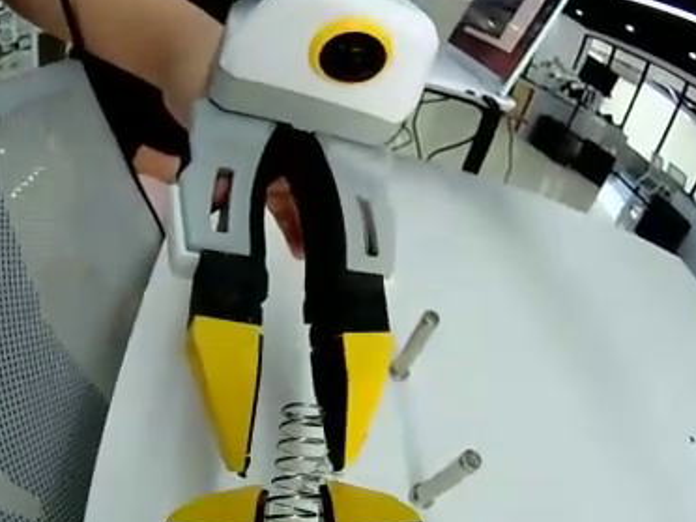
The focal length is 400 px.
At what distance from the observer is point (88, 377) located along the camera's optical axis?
20.4 centimetres

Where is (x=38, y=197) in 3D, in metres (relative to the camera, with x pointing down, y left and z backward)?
(-0.045, 0.179, -0.181)

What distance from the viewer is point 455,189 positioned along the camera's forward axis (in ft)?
1.891

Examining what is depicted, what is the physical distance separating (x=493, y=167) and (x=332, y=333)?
3572 mm

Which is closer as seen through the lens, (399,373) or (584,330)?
(399,373)

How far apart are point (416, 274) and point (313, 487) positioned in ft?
0.919

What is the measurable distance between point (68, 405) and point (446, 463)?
24.0cm

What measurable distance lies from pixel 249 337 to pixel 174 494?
11.9 centimetres

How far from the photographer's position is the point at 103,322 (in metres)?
0.230

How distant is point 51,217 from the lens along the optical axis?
0.628ft

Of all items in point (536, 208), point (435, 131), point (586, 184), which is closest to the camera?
point (536, 208)

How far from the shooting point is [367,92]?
0.135m

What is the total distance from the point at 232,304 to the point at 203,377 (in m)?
0.025

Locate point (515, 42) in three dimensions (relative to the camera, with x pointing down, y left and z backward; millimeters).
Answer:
(-311, -246, -462)

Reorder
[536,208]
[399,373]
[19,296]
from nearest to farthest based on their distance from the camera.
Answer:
[19,296], [399,373], [536,208]

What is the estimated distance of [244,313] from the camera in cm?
12.2

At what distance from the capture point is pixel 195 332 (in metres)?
0.113

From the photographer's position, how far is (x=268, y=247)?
1.127 feet

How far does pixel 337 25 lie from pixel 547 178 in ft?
13.881

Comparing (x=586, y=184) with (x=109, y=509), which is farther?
(x=586, y=184)

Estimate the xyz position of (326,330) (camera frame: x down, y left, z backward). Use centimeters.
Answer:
(2.4, 0.7, -13.9)

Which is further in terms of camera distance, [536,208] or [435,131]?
[435,131]

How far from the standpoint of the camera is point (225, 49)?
11.8cm
